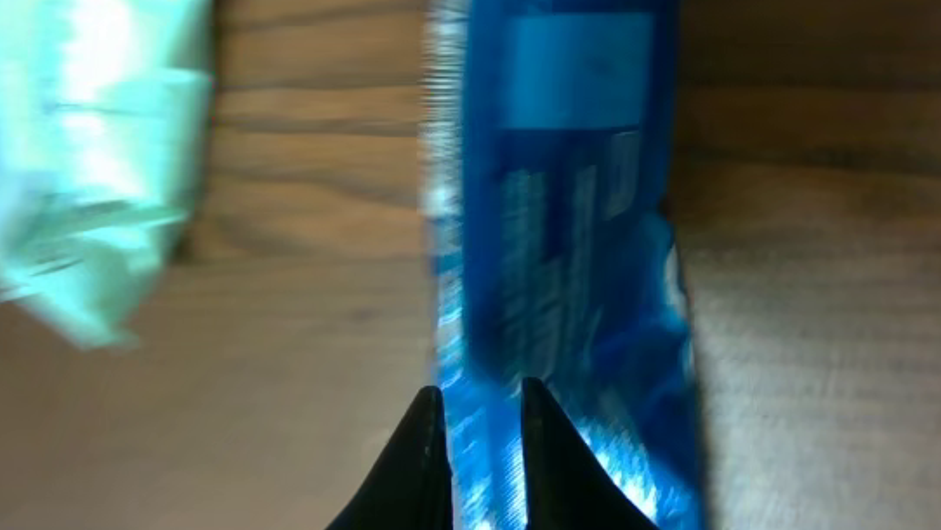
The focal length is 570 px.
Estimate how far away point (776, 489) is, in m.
0.124
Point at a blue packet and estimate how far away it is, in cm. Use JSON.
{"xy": [551, 28], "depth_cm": 9.0}
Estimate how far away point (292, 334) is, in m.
0.165
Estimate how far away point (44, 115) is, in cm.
14.2
